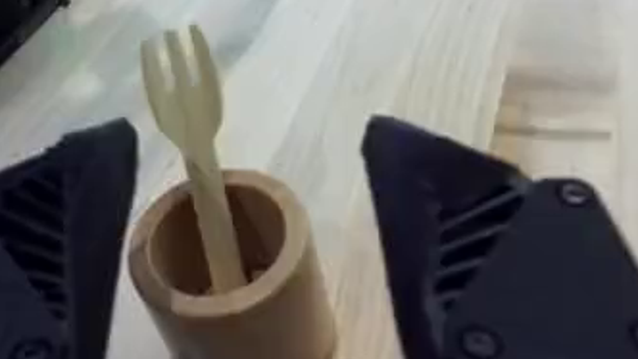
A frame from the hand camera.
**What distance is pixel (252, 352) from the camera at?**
around 8.6 inches

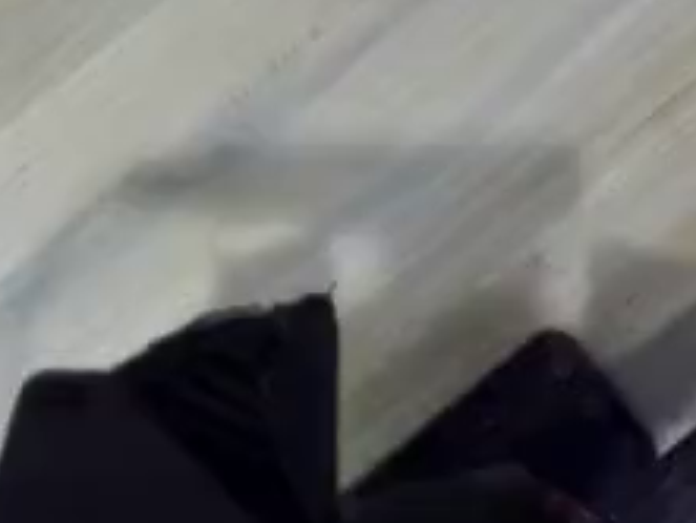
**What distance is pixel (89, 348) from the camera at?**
around 17.7 inches

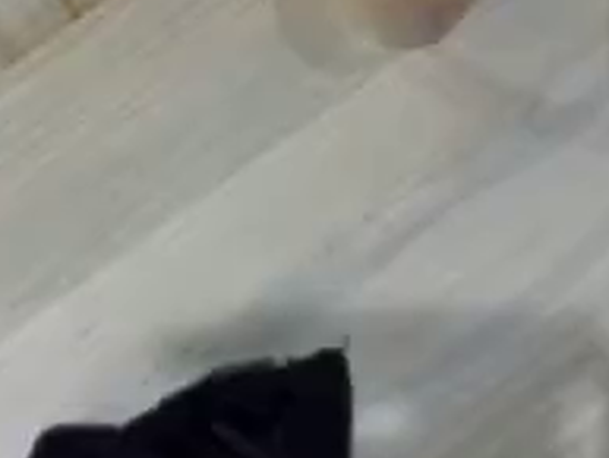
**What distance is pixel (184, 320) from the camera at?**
around 18.6 inches

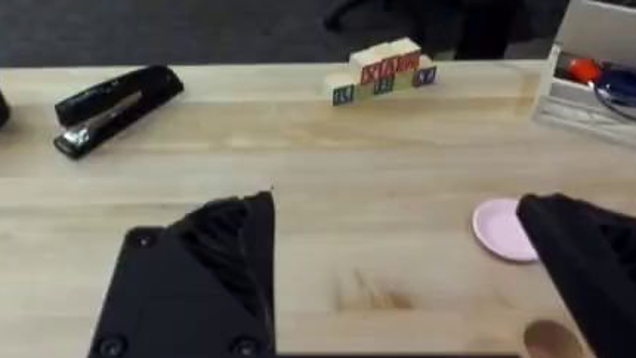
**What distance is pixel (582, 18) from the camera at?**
around 27.6 inches

